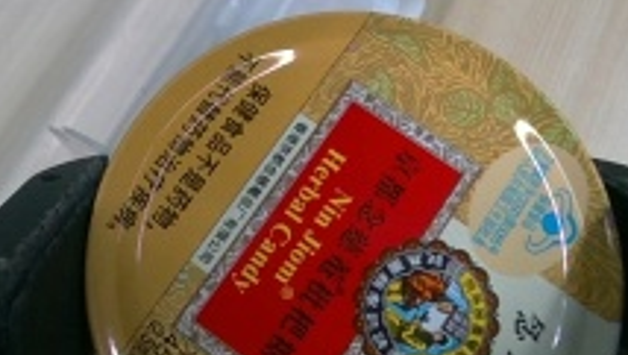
In this picture, how far from the camera is the spot at (494, 344) in centimetres? Round it.

8 cm

Does the photo show a tin? (Y/N)

Y

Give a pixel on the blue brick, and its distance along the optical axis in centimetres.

blue brick not found

For this image, determine the depth of the spot at (165, 283). In centimetres, please. Round it.

8 cm

